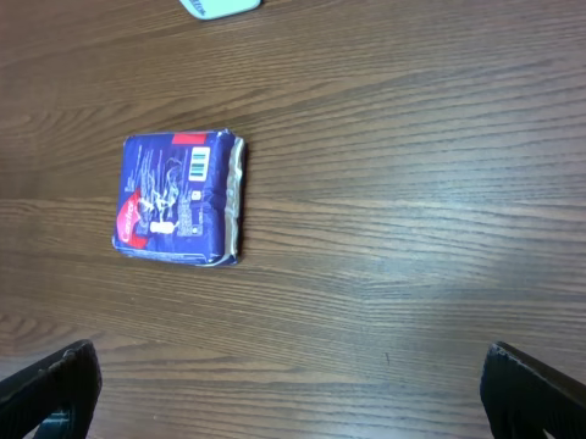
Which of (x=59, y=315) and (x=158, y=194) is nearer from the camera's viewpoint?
(x=158, y=194)

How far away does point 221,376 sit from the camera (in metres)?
0.413

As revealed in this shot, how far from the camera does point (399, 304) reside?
35.6cm

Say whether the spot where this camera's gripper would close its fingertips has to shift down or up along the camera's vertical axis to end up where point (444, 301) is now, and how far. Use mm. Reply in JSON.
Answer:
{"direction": "down", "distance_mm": 37}

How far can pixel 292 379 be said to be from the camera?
38.6cm

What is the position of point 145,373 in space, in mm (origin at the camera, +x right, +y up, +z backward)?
(-168, -176, -448)

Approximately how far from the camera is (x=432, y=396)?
0.339m

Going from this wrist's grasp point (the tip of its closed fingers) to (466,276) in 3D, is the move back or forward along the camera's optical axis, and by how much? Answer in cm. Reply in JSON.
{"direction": "forward", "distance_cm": 24.3}

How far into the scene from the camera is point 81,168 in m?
0.512

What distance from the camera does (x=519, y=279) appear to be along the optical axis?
12.74 inches

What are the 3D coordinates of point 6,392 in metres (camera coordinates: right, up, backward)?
(-0.049, -0.030, -0.067)

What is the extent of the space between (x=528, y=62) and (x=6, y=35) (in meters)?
0.707

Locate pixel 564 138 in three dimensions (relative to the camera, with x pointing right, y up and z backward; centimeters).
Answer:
(22.1, 6.6, -32.1)

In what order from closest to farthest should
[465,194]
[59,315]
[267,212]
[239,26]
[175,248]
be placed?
[465,194] → [175,248] → [267,212] → [239,26] → [59,315]

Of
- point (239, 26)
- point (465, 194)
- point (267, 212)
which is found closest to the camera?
point (465, 194)

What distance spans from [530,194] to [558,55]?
11.9 cm

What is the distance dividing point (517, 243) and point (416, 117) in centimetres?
13.9

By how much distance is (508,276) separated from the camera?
0.327 m

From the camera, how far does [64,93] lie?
0.538 m

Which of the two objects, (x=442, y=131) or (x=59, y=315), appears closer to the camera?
(x=442, y=131)

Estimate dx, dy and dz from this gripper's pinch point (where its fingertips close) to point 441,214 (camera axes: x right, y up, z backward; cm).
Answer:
(13.2, 3.9, -25.5)

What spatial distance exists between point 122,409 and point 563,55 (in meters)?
0.567

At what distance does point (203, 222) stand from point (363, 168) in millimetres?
159

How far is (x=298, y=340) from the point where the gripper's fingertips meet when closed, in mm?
303

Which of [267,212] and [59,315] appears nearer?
[267,212]

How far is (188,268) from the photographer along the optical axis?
0.439 meters

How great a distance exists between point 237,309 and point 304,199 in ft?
0.440
